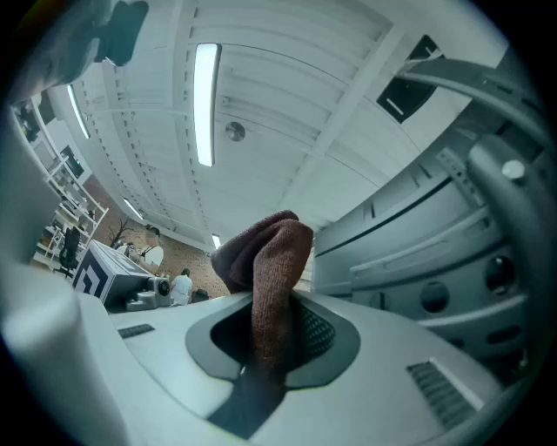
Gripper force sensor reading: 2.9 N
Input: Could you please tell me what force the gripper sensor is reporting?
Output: The gripper force sensor is reporting 2.9 N.
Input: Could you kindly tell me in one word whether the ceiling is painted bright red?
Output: White
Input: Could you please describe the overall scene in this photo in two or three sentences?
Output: This is a wide, fisheye view of an indoor space with a white ceiling and long, bright light fixtures. A piece of fabric pokes up through an opening in a pale surface in the foreground, with grey moulded structures to the right. In the background on the left are shelving, a brick wall and a person in light-coloured clothing.
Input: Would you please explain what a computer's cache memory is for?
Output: Cache memory keeps frequently used data close to the processor so that it can be accessed more quickly.
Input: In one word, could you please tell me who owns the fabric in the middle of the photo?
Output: Unknown
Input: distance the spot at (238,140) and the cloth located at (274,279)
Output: The distance of the spot at (238,140) from the cloth located at (274,279) is about 130.5 cm.
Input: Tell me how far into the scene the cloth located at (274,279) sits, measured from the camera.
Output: From the viewpoint of this photo, the cloth located at (274,279) is 8.6 cm away.
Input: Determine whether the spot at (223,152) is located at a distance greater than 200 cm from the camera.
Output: no
